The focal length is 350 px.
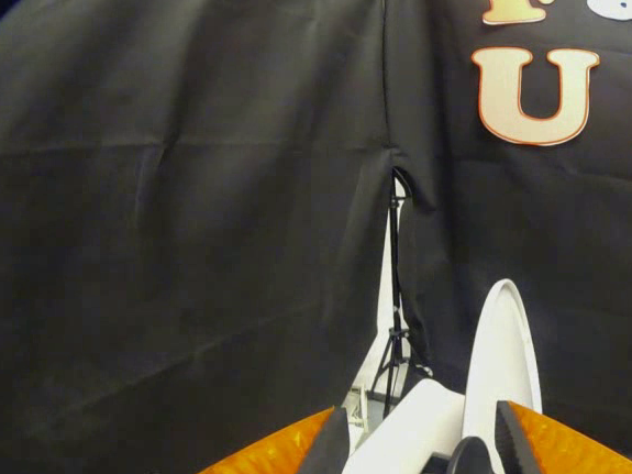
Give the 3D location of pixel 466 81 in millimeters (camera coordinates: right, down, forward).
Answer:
(418, -561, 921)

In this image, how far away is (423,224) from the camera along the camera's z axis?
1194 millimetres

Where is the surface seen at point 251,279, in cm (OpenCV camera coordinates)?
(-13.7, 9.7, 72.1)

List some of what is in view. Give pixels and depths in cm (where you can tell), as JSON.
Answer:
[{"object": "dark tripod stand", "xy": [397, 344], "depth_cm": 138.2}, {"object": "toilet lid", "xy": [502, 353]}]

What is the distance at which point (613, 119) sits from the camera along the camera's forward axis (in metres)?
0.650

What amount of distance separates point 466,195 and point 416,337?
2.296ft

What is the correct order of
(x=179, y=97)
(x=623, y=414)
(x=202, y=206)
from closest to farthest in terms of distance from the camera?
(x=179, y=97) → (x=202, y=206) → (x=623, y=414)

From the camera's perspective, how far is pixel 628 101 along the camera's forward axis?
0.604 m

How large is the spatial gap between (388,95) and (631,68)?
2.456 feet

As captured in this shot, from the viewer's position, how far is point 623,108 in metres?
0.618

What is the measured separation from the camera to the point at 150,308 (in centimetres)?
53.3

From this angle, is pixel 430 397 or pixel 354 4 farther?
pixel 354 4

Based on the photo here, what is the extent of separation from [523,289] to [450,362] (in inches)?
20.23

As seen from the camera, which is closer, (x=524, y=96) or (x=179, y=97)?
(x=179, y=97)

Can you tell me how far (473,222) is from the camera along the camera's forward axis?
103.8 centimetres

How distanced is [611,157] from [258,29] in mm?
941

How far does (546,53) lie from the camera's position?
72.2 cm

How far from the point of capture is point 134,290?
50.7 cm
